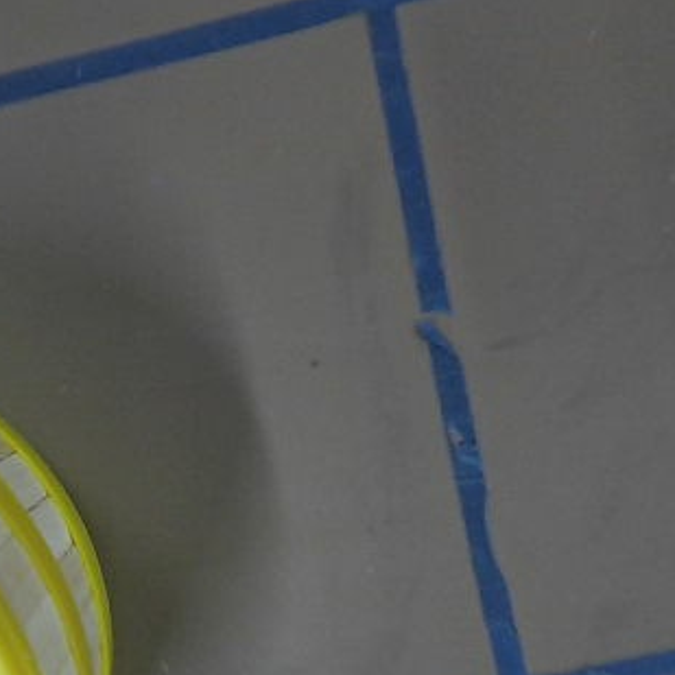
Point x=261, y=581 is 0.0 cm above the work surface.
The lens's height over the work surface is 34.2 cm.
